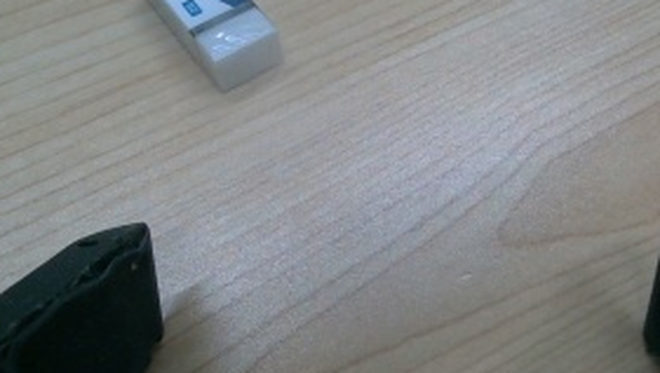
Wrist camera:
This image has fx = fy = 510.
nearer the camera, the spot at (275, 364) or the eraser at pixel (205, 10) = spot at (275, 364)
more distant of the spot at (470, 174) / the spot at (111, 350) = spot at (470, 174)
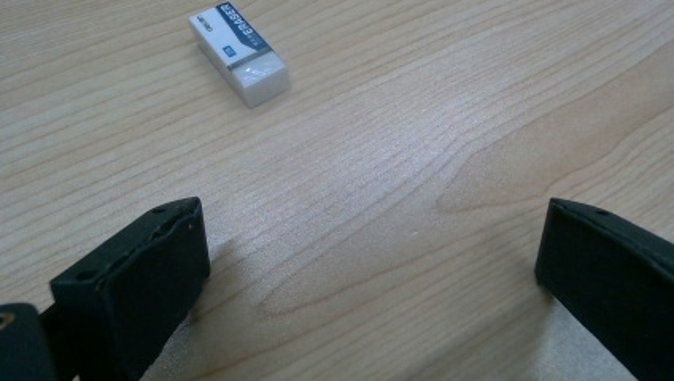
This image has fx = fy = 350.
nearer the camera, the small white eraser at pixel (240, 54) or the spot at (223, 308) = spot at (223, 308)
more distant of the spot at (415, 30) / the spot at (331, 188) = spot at (415, 30)
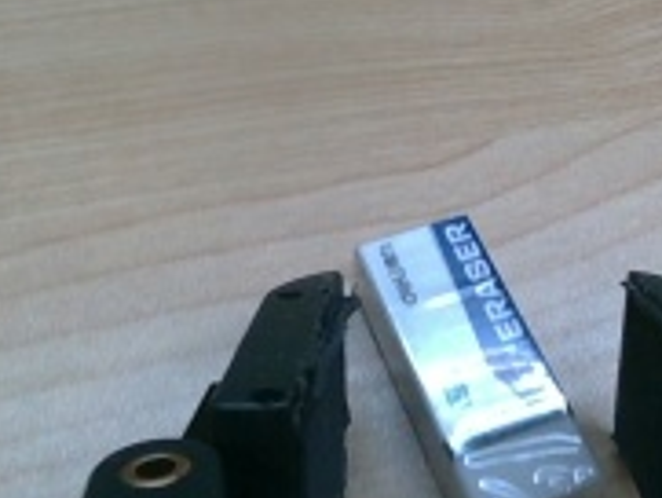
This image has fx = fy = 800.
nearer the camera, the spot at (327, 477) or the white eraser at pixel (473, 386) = spot at (327, 477)
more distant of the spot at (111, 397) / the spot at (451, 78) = spot at (451, 78)
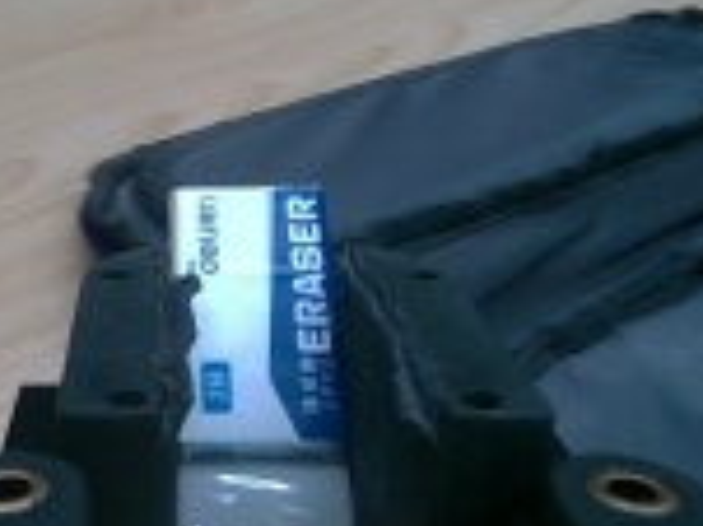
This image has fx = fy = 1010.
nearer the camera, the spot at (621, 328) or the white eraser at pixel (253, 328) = white eraser at pixel (253, 328)
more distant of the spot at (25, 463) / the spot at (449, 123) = spot at (449, 123)
